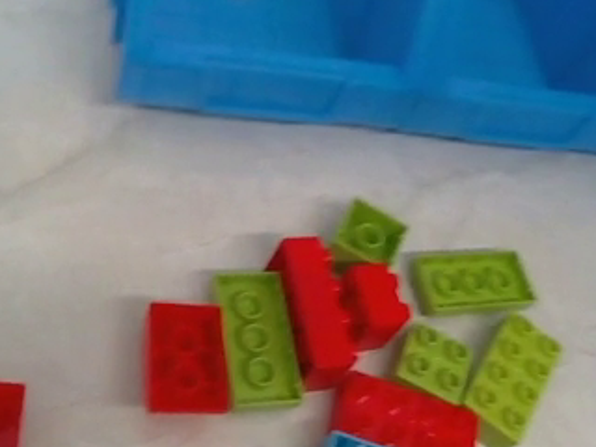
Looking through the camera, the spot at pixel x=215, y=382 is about 11.6 in away.
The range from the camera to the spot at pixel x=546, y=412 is 14.5 in.
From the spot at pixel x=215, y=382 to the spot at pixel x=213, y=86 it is 5.7 in.
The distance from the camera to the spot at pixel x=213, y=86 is 14.1 in.
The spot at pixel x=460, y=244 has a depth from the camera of 16.1 in.
